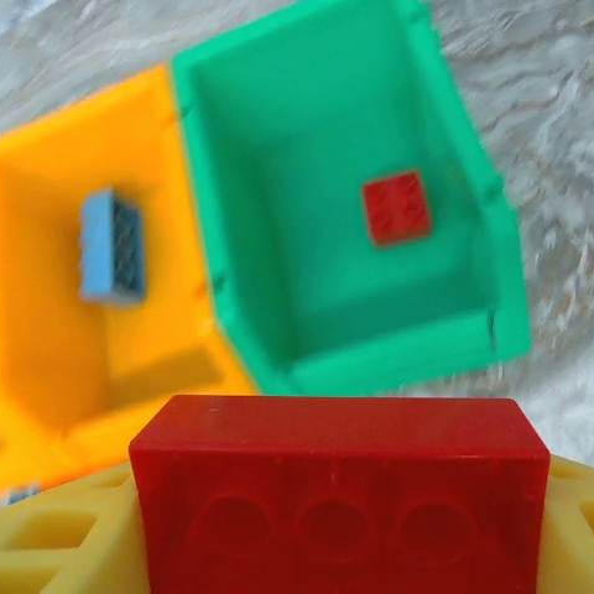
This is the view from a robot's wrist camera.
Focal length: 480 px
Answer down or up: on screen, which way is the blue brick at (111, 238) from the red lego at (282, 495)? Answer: up
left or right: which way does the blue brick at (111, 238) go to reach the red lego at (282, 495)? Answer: right
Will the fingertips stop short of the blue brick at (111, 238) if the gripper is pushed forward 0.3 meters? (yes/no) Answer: No.
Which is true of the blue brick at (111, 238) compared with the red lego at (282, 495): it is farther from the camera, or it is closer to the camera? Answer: farther
